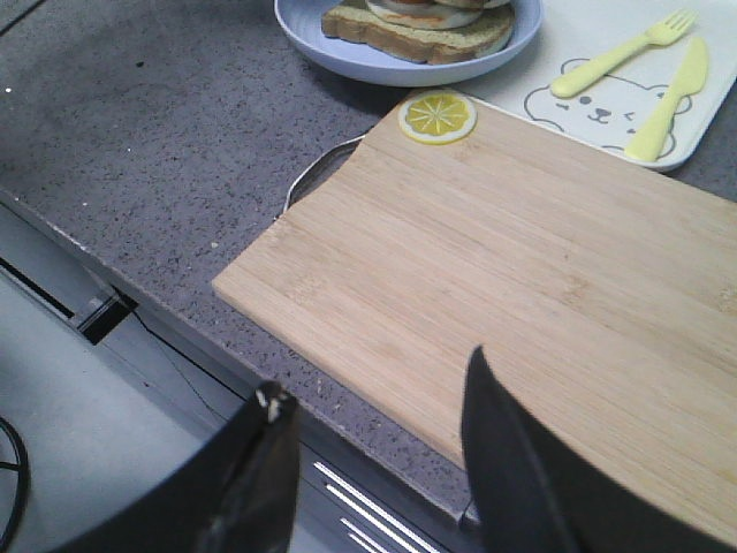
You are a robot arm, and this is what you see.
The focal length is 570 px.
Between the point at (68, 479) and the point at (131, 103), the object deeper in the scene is the point at (68, 479).
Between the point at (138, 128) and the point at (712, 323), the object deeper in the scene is the point at (138, 128).
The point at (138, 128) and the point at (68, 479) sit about 36.2 inches from each other.
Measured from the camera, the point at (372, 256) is 14.1 inches away.
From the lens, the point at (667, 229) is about 14.0 inches away.
